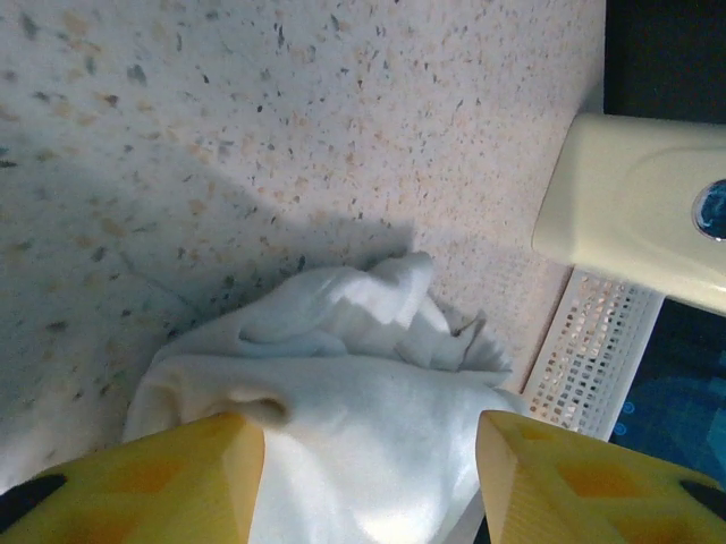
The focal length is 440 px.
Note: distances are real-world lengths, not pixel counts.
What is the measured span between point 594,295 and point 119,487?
0.585 m

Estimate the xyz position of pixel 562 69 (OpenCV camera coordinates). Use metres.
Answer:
(0.129, -0.131, 0.283)

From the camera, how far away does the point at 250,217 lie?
0.112 meters

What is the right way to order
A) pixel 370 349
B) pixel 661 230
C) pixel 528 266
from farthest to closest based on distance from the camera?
pixel 528 266 → pixel 661 230 → pixel 370 349

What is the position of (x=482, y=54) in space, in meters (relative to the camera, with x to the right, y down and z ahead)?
(0.051, -0.093, 0.188)

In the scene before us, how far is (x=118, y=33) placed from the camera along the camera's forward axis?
0.247 ft

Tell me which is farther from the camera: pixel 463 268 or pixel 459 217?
pixel 463 268

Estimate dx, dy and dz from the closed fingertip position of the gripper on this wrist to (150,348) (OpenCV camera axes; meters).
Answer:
(-0.050, -0.017, 0.007)

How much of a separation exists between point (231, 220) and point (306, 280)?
0.027 metres

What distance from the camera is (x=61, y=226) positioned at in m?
0.077

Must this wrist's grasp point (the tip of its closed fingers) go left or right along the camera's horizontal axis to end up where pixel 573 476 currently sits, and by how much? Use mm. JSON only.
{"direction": "right", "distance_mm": 31}

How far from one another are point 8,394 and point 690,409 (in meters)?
0.835

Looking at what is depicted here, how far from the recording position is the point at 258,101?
0.103 metres

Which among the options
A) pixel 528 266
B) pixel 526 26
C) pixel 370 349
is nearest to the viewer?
pixel 370 349

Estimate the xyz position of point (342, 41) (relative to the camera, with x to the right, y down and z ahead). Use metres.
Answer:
(-0.006, -0.062, 0.118)

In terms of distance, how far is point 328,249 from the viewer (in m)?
0.143

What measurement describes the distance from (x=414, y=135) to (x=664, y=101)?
42.0 centimetres

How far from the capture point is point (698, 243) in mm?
293

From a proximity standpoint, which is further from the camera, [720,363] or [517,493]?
[720,363]

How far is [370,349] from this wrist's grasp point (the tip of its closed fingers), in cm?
7.2

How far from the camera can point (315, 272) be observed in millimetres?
127

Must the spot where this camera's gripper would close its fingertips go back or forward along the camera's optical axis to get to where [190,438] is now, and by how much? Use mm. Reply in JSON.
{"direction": "back", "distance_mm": 18}

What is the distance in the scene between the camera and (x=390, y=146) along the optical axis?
15.3 centimetres

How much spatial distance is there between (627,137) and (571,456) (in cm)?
32.9

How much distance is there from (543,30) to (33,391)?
0.882 feet

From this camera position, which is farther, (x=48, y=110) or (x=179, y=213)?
(x=179, y=213)

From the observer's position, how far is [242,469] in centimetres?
8.0
